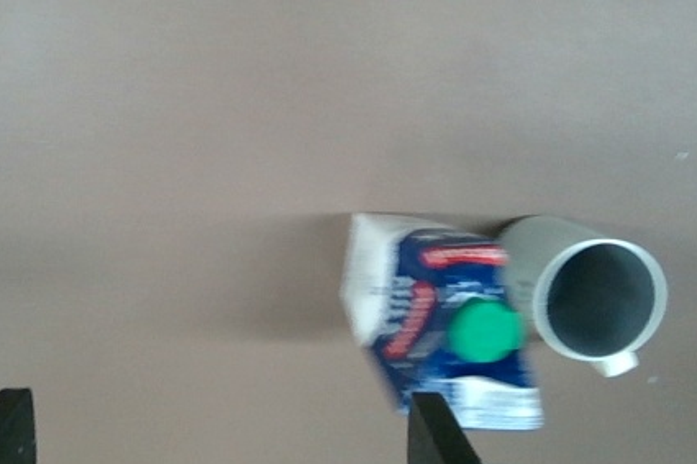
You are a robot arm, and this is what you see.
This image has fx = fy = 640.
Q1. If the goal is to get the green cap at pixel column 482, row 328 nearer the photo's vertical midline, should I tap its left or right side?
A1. right

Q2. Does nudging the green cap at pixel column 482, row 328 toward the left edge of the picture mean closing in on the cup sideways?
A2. no

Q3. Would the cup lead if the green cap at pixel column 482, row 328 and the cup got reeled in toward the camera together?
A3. no

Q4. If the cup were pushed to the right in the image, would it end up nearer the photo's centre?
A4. no

